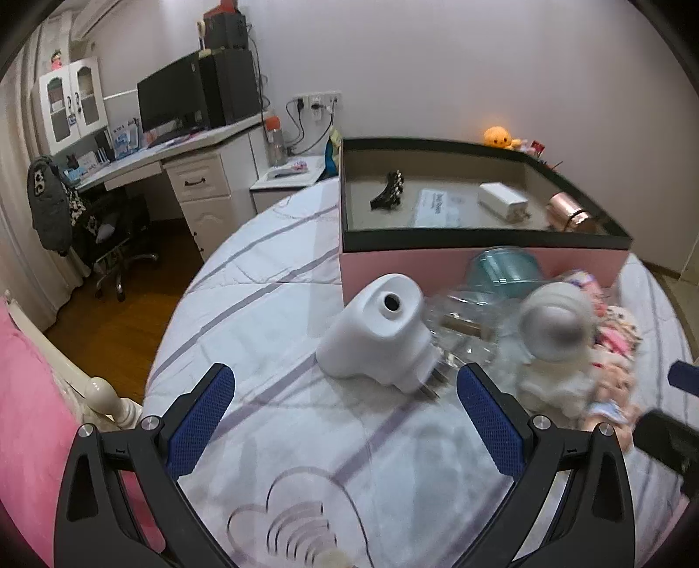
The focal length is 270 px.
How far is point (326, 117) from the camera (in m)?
1.148
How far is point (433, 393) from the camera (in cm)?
13.1
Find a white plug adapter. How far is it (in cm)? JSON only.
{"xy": [378, 334], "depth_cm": 11.1}
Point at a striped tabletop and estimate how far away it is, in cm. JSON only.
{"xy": [271, 306], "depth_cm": 18.4}
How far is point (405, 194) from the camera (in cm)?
29.7
